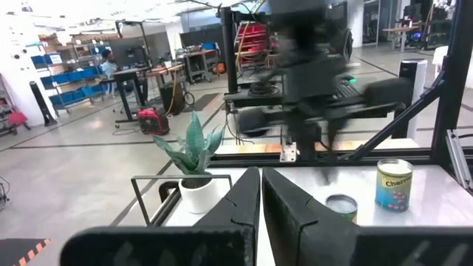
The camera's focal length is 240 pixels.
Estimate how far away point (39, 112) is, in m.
5.00
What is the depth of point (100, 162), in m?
3.21
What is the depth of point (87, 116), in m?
5.50
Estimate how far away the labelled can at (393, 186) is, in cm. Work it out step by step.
Real size ≈ 11.5 cm
Endpoints: (392, 210), (395, 159)
Apparent size = √((395 − 392)² + (210 − 159)²) = 51 px
Distance = focal length × real size ÷ apparent size = 240 × 11.5 ÷ 51 = 54.1 cm
